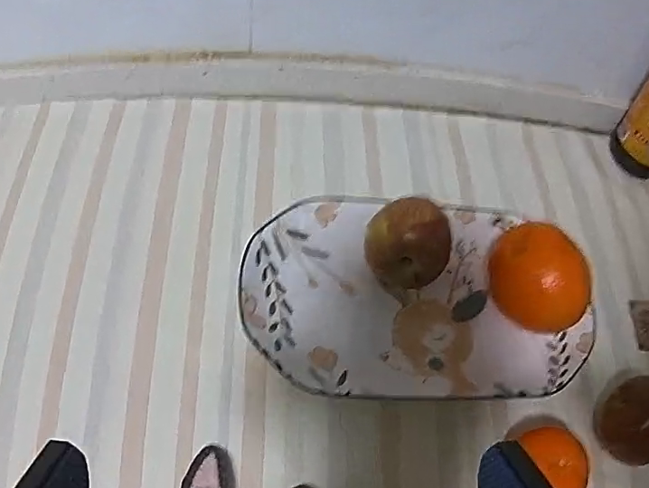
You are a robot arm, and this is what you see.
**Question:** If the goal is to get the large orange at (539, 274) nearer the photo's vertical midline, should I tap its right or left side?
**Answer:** right

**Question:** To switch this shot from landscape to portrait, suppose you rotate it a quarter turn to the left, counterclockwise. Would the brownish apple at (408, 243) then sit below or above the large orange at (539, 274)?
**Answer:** below

